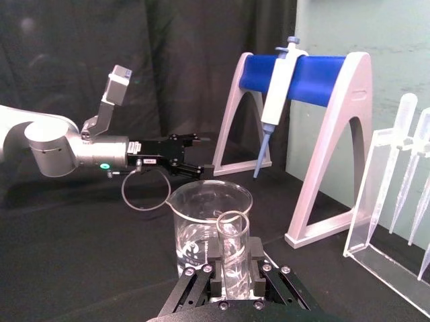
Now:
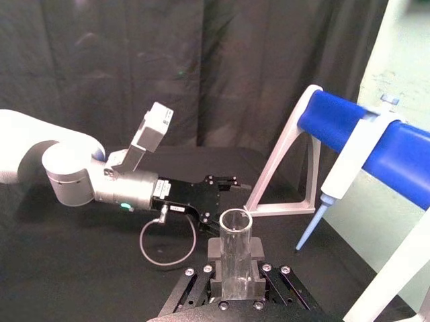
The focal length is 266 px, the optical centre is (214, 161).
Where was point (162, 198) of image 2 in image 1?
[135, 153]
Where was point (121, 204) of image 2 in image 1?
[101, 166]
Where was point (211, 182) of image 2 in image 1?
[175, 139]
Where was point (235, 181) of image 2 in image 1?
[195, 136]
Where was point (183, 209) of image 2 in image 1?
[155, 161]
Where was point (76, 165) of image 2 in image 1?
[56, 134]
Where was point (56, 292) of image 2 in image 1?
[55, 247]
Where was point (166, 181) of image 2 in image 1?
[137, 142]
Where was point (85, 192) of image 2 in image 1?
[67, 161]
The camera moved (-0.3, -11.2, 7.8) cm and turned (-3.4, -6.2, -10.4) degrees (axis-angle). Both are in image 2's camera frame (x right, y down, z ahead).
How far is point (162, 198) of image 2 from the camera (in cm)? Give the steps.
Same point in image 1: (135, 153)
Lens distortion: small
Corrected for the turn = (135, 153) rotated by (3.4, 6.2, 10.4) degrees = (169, 126)
Parallax in y = 126 − 198 = -72 px
Pixels from centre = 126 − 161 = -35 px
Depth = (focal length × move down − pixels from centre × move ahead) / parallax = (266 × (-11.2) − (-35) × 7.8) / (-72) = (-2979.2 − (-273)) / (-72) = -2706.2 / (-72) = 37.6 cm
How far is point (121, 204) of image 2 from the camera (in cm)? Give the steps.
Same point in image 1: (101, 166)
Lens distortion: small
Corrected for the turn = (101, 166) rotated by (3.4, 6.2, 10.4) degrees = (136, 133)
Parallax in y = 133 − 204 = -71 px
Pixels from centre = 133 − 161 = -28 px
Depth = (focal length × move down − pixels from centre × move ahead) / parallax = (266 × (-11.2) − (-28) × 7.8) / (-71) = (-2979.2 − (-218.4)) / (-71) = -2760.8 / (-71) = 38.9 cm
